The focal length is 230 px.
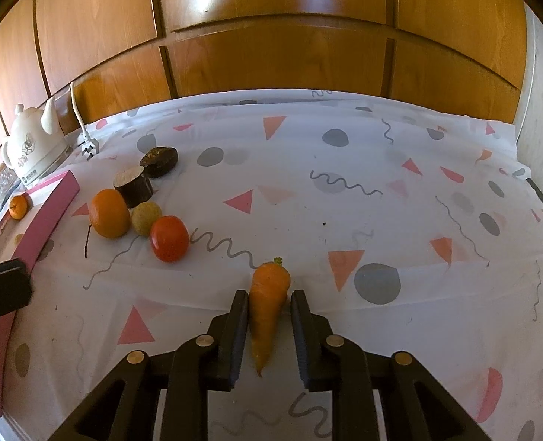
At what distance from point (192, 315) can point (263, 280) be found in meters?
0.047

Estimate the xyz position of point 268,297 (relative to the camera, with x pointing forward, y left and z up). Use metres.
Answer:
(0.109, 0.001, -0.038)

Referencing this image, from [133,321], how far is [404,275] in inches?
6.84

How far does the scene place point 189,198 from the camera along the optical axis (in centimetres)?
19.2

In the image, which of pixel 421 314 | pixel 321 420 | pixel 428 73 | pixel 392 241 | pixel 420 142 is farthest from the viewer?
pixel 428 73

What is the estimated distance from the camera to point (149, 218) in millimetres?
155

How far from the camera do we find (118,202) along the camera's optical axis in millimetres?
151

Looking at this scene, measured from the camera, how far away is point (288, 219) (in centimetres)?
16.8

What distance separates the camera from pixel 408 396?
4.3 cm

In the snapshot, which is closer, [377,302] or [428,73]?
[377,302]

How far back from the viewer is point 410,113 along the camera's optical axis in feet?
1.013

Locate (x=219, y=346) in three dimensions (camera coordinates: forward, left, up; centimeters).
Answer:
(7.3, 1.9, -4.6)

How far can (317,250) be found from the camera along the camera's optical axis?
0.480 ft

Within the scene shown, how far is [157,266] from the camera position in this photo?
0.141m

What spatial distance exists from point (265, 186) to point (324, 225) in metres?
0.065

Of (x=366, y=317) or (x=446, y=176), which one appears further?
(x=446, y=176)

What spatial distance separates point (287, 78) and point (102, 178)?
1.066ft

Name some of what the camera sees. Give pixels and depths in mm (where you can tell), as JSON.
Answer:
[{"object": "orange carrot", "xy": [270, 296], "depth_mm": 110}, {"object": "white kettle", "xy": [33, 151]}]
